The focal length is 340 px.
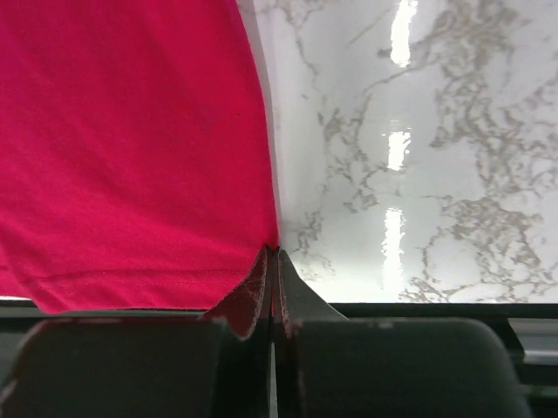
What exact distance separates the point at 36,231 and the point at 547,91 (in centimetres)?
21.0

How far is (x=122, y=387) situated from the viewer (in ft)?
0.098

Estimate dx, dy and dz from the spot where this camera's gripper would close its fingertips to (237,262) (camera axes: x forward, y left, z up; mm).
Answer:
(7, 16, -3)

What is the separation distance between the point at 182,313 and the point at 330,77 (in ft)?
0.487

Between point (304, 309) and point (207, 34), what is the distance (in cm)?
8.3

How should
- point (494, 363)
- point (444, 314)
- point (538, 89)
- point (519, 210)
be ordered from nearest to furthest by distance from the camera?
1. point (494, 363)
2. point (538, 89)
3. point (519, 210)
4. point (444, 314)

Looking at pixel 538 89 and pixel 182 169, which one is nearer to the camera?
pixel 538 89

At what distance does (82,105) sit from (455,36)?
0.122m

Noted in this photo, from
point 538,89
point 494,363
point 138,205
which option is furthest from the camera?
point 138,205

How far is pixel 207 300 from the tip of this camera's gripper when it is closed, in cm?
4.8

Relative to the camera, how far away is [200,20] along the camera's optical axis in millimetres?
98

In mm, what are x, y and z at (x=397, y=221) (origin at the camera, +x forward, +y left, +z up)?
(132, -47, -5)

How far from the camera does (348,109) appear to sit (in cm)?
10.9

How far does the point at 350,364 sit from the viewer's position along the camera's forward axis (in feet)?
0.102

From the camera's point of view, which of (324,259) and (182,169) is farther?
(324,259)

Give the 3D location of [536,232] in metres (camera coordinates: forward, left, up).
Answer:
(0.126, -0.097, -0.008)

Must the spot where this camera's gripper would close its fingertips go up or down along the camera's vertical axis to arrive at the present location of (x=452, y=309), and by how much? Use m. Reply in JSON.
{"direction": "down", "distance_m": 0.026}

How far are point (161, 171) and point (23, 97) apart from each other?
0.178ft

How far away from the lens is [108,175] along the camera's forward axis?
0.445ft

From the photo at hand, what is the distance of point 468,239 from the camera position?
13.3 centimetres

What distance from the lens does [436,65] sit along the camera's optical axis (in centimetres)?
9.7

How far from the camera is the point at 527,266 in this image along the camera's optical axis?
0.449 ft

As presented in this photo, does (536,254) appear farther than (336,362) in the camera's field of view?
Yes

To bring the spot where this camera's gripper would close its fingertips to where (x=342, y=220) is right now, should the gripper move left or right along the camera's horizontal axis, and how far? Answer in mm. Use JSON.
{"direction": "right", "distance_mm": 28}

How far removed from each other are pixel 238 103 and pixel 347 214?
0.059 meters

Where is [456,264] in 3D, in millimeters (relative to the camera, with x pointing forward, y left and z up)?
(141, -75, -23)

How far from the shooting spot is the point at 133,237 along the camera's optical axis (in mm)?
154
